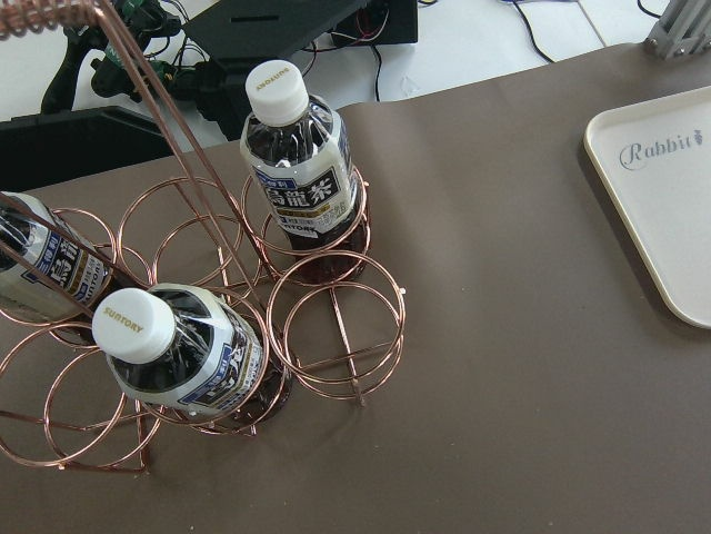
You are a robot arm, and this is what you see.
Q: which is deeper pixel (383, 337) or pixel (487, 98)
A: pixel (487, 98)
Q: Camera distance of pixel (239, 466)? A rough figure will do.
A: 40 cm
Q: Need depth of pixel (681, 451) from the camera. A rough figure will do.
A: 39 cm
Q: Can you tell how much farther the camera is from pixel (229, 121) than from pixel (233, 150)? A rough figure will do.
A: 10 cm
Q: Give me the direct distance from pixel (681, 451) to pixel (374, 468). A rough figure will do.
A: 23 cm
